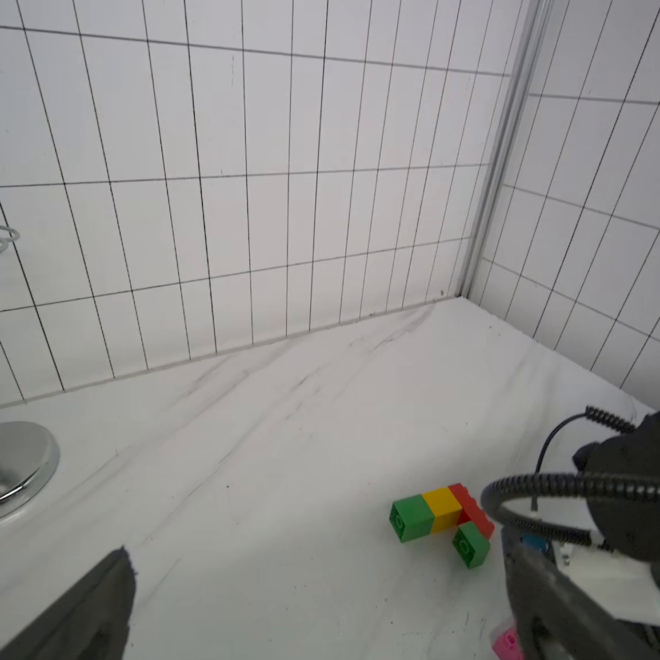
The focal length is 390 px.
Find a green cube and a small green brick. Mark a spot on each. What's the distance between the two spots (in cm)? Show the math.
Green cube: pixel (470, 541), depth ≈ 41.5 cm
Small green brick: pixel (413, 518), depth ≈ 43.3 cm
Offset across the image ≈ 5.8 cm
Depth offset = 43.3 − 41.5 = 1.8 cm
Total distance = √(offset across the image² + depth offset²) = √(5.8² + 1.8²) = 6.1 cm
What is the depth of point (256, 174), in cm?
61.4
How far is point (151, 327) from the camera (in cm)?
64.4
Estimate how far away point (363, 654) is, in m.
0.353
